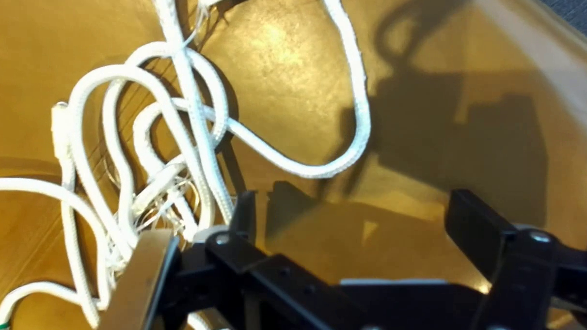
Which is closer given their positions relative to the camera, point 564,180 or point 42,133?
point 564,180

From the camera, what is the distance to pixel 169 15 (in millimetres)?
173

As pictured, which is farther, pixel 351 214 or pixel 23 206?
pixel 23 206

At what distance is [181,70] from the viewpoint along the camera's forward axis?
0.583 feet

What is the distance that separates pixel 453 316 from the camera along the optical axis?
8.2cm

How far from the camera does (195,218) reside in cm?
20.5

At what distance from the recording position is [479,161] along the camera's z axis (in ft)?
0.570

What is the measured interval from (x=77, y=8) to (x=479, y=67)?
20.0cm

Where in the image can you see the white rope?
(191, 89)

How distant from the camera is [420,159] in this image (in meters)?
0.178

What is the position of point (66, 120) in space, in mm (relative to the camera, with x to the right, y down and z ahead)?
(-126, -25, 196)

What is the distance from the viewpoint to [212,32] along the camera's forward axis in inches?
6.97

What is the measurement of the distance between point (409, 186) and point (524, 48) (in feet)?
0.261

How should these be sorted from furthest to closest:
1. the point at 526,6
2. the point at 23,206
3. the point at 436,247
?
the point at 23,206 > the point at 436,247 > the point at 526,6

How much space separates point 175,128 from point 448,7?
0.143m

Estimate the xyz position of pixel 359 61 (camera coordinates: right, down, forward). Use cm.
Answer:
(3.1, -4.9, 16.8)

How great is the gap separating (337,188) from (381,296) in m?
0.101

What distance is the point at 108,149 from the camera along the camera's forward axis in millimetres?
198
